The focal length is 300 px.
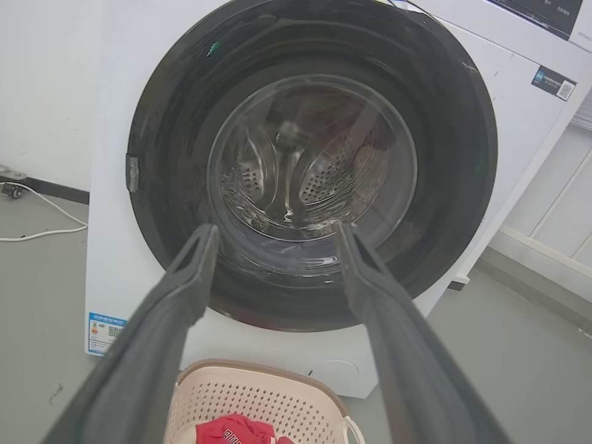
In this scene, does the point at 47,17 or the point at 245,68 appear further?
the point at 47,17

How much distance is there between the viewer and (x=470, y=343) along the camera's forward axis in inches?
41.80

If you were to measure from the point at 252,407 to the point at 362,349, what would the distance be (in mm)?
237

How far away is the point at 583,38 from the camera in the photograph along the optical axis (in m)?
0.379

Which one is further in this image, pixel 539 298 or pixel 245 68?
pixel 539 298

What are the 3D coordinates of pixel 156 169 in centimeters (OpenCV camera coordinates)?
(-17.9, -6.6, 37.9)

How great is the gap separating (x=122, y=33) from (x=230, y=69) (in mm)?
131

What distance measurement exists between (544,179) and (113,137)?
187.3 centimetres

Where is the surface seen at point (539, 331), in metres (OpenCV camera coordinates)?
(1.006, 0.453, 1.276)

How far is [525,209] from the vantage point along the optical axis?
1617 mm

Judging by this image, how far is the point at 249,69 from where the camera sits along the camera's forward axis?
0.346m

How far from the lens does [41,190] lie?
101.1cm

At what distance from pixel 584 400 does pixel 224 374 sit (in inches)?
47.32

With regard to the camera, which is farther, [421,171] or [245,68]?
[421,171]

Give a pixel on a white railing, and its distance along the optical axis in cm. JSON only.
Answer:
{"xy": [582, 266], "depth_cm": 150.1}

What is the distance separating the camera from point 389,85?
36.7 cm

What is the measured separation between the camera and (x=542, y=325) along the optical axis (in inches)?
52.31

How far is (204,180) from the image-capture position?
42.7cm
